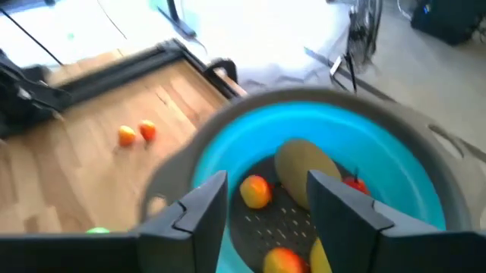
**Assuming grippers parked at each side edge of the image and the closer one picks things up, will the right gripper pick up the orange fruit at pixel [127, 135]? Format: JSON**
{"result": "no"}

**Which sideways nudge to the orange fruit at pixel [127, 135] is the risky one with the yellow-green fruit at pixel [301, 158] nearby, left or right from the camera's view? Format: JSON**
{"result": "right"}

